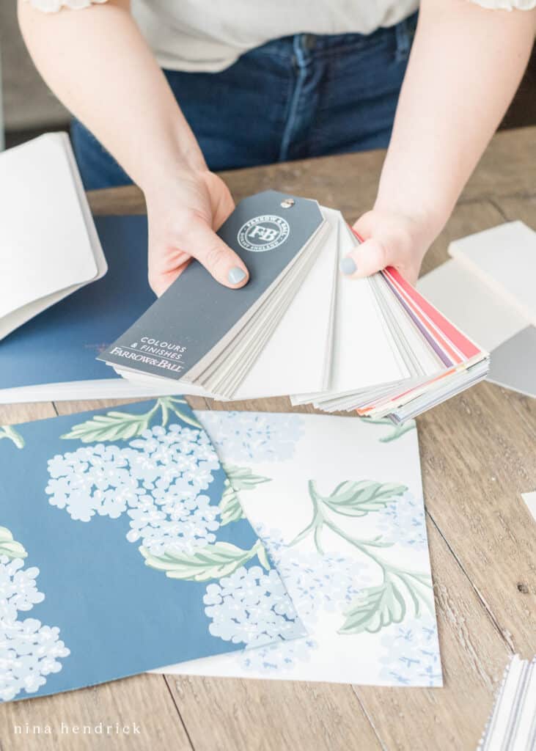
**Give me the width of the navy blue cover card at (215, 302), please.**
6.2 cm

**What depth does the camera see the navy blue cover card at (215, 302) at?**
98.1 cm

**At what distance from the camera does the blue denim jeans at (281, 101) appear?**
129.4 cm

